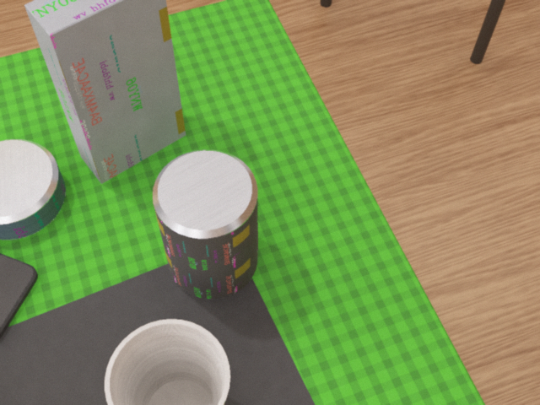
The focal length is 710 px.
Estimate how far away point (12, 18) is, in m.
1.659
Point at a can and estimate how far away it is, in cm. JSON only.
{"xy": [208, 222], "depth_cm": 48.0}
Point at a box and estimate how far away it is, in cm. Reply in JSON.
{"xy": [112, 77], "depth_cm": 53.6}
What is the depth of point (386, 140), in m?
1.488
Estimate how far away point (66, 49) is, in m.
0.487
